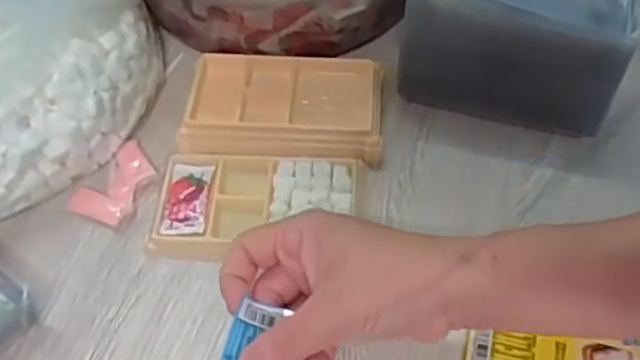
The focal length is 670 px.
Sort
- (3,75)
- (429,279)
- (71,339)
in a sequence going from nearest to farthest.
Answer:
(429,279)
(71,339)
(3,75)

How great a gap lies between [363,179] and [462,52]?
0.11 metres

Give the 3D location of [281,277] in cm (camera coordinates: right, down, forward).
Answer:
(-2.0, 5.1, 34.9)

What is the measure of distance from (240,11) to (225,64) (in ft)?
0.16

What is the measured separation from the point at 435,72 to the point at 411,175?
73 mm

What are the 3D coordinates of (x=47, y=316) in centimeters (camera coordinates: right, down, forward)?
(-16.3, 8.2, 39.9)

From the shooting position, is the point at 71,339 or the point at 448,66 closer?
the point at 71,339

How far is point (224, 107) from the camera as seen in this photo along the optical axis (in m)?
0.50

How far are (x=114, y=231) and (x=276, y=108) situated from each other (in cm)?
13.9

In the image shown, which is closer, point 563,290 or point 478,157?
point 563,290

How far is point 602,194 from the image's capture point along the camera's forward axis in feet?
1.47

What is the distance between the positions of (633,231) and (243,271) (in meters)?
0.19

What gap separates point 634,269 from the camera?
315mm

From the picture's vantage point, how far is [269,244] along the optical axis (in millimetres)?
344

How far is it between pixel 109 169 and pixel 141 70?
75 mm

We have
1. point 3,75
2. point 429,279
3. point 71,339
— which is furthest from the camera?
point 3,75

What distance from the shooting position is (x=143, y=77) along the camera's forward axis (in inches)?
19.03

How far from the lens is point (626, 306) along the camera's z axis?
1.044ft

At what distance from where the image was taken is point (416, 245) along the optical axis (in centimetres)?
31.1

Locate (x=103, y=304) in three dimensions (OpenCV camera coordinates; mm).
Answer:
(-131, 76, 403)

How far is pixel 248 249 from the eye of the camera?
34.6cm

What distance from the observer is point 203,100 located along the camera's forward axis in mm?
497

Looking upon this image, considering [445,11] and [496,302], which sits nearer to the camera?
[496,302]
